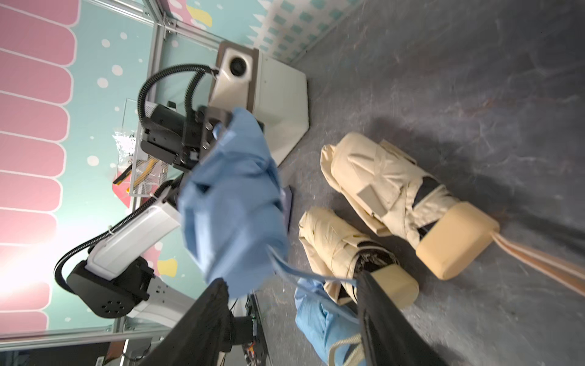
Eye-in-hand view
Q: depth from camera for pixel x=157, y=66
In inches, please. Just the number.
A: 25.9
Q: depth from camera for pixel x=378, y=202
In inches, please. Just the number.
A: 7.9
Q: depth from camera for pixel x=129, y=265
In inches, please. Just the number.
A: 15.3
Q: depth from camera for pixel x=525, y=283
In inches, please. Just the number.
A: 5.4
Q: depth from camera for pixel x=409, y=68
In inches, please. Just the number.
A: 9.8
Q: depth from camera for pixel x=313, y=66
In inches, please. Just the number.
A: 20.4
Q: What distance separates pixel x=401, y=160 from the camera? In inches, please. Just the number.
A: 7.8
